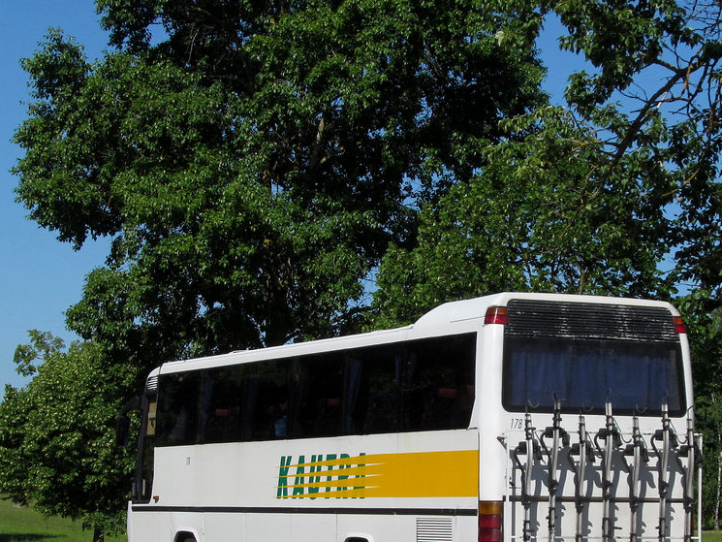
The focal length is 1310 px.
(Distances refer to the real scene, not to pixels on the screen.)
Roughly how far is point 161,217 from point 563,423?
16.0m

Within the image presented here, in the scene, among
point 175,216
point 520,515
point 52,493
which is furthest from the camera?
point 52,493

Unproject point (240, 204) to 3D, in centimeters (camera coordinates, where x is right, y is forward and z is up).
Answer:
(-257, 2807, 143)

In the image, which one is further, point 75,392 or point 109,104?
point 75,392

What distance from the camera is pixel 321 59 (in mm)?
29163

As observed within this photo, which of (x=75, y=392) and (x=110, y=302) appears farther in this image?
(x=75, y=392)

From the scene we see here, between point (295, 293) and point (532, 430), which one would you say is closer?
point (532, 430)

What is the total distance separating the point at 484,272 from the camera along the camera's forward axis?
22.8 meters

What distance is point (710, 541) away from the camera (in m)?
70.8

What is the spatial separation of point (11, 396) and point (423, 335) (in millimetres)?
41546

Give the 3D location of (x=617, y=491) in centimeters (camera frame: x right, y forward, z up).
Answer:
(267, 1357, -229)

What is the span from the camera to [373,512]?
14.9m

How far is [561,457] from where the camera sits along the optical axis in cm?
1333

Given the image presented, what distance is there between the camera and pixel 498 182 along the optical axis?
940 inches

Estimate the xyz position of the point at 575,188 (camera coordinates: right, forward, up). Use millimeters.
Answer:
(3539, 21628, 1361)

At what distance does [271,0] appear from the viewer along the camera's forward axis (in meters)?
31.4

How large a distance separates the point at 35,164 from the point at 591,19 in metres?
17.3

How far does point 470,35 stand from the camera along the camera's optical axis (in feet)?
99.6

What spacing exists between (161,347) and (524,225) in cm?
1169

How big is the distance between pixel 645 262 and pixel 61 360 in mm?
34795

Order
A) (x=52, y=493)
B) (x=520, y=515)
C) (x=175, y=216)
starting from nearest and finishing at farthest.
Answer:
(x=520, y=515) → (x=175, y=216) → (x=52, y=493)

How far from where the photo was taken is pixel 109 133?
1229 inches

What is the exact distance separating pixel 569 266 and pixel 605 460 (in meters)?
9.00
